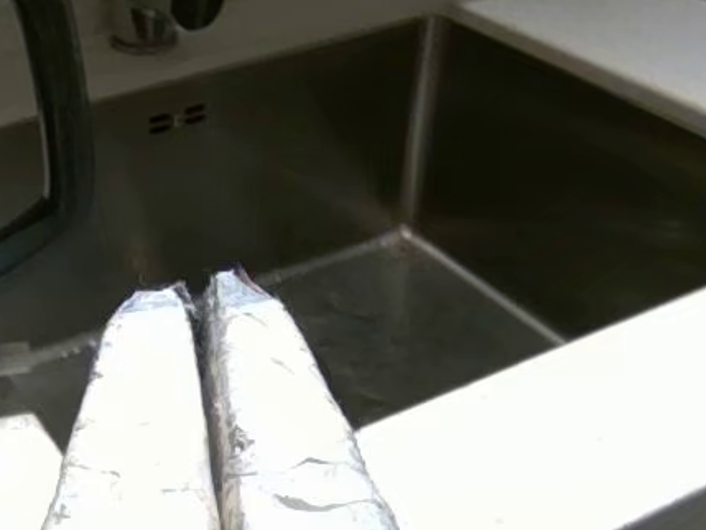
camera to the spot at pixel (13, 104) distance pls Around 0.734 m
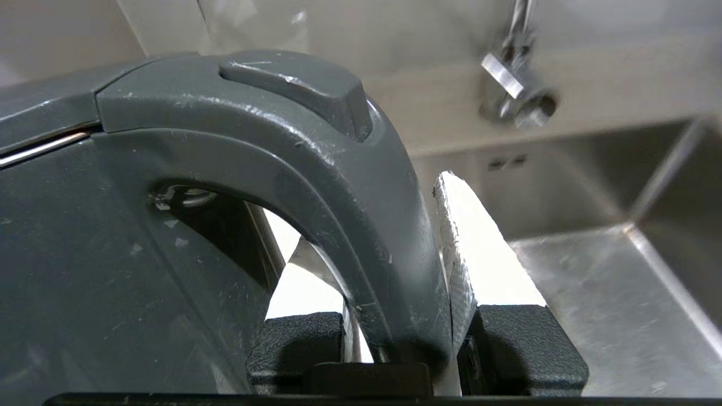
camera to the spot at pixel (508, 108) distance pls Around 0.404 m
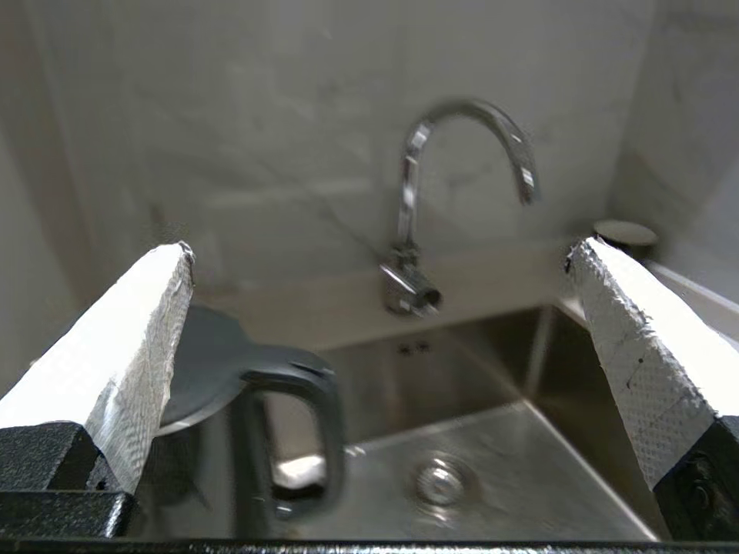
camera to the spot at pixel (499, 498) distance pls Around 0.734 m
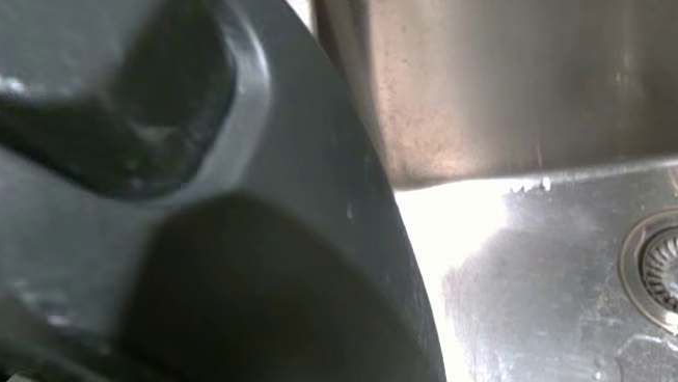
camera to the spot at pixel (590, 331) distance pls Around 0.461 m
